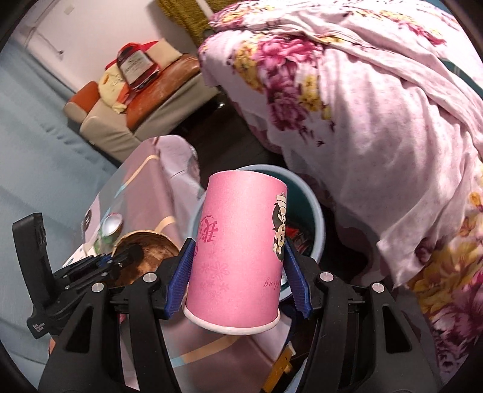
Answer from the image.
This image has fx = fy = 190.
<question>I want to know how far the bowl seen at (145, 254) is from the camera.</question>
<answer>Approximately 20.8 centimeters.</answer>
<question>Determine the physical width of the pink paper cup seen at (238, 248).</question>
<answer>Around 5.2 centimeters across.</answer>
